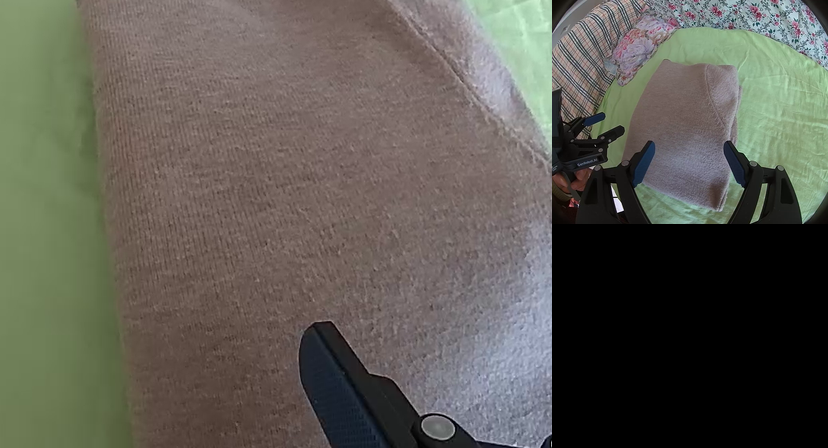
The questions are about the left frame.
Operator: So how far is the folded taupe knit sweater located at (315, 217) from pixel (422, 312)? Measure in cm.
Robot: 5.7
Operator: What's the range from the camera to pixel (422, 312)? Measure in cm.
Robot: 18.5
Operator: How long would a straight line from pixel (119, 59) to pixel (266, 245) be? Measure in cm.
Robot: 11.7
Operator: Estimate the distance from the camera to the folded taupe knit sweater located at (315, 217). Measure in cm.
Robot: 19.3
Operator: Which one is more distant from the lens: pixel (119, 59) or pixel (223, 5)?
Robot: pixel (223, 5)
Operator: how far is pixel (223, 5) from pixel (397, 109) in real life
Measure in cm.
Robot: 11.7
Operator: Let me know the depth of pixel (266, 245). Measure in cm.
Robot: 18.5
